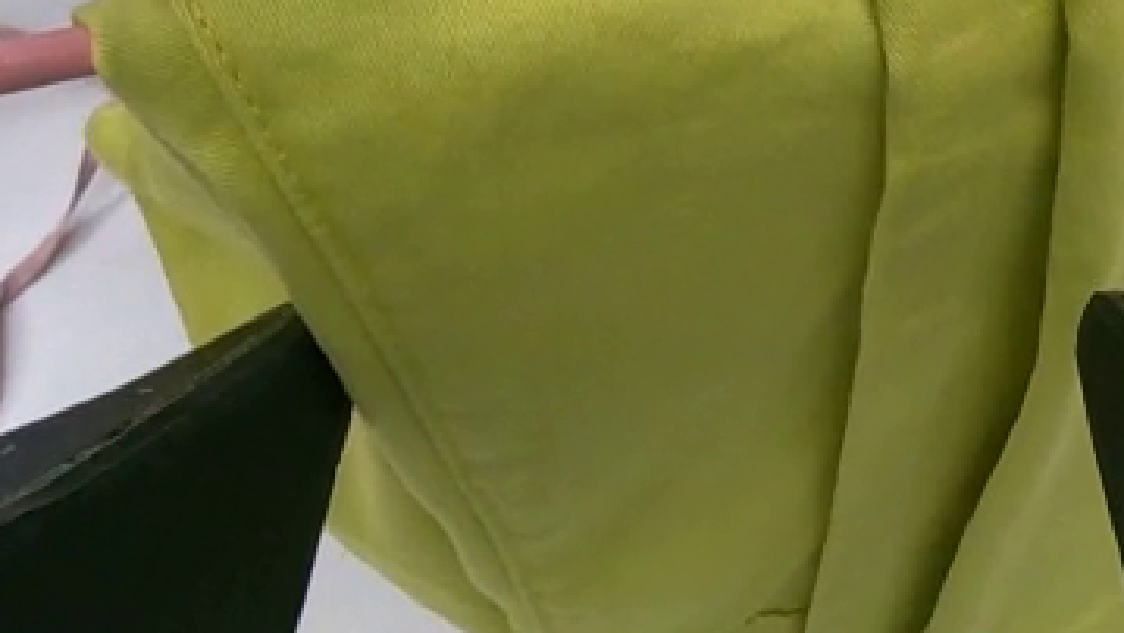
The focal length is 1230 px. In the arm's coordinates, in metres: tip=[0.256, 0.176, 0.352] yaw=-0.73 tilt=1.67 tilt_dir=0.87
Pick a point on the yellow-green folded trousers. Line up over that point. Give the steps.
Yellow-green folded trousers: pixel (997, 95)
Going straight down, the gripper lands at: (714, 330)
Gap right in the picture ≈ 0.025 m
Gap up in the picture ≈ 0.014 m
Picture right, in the arm's axes = (cos(yaw), sin(yaw)) = (cos(-0.73), sin(-0.73)) = (0.745, -0.667)
Picture up, in the arm's axes = (-sin(yaw), cos(yaw)) = (0.667, 0.745)
Move = gap right × picture right + gap up × picture up = 0.025 × (0.745, -0.667) + 0.014 × (0.667, 0.745) = (0.028, -0.006) m
Goal = tip + move = (0.256, 0.176) + (0.028, -0.006) = (0.284, 0.170) m
Length of the move = √(0.028² + (-0.006)²) = 0.029 m
Lined up before the move (within 0.02 m)? 0.029 ≥ 0.02, so no
